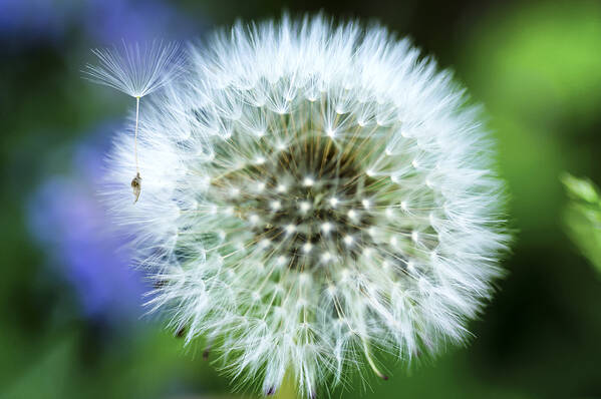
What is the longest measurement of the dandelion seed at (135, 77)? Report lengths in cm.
about 1.6 cm
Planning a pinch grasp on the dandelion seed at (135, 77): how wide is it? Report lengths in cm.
about 0.9 cm
